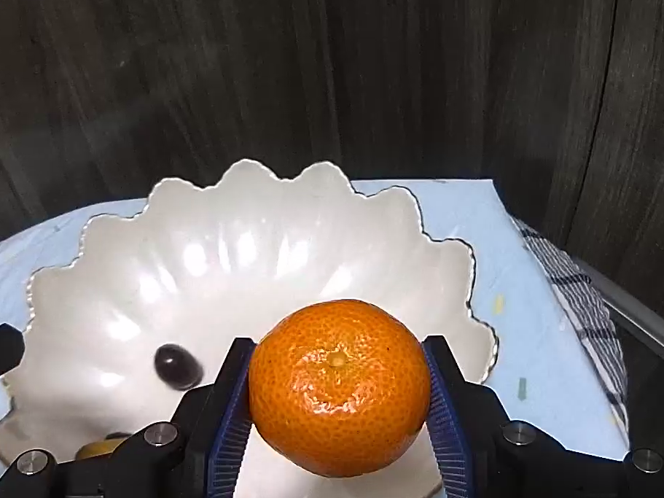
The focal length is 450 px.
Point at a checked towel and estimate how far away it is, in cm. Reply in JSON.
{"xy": [579, 305], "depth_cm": 28.2}
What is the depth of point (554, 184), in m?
0.36
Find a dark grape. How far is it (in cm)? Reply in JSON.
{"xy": [175, 364], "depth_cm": 24.5}
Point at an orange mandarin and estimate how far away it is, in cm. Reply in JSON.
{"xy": [339, 388], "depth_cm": 8.9}
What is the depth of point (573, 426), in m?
0.21
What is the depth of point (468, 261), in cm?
23.2
